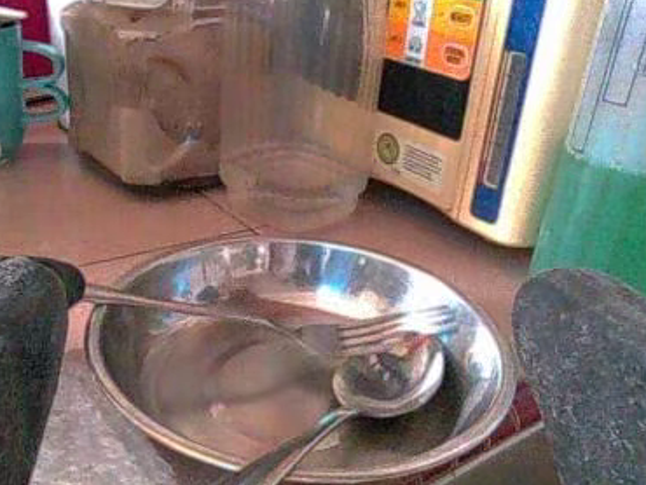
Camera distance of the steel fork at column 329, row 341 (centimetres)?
about 31.3 cm

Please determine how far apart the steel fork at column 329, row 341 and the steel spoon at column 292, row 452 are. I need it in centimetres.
about 10.2 cm

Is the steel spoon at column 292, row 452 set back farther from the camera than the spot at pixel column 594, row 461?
yes

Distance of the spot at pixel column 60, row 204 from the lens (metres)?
about 0.438 m

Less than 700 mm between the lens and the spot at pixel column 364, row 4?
yes

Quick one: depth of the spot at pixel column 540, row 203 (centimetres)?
about 37.3 cm

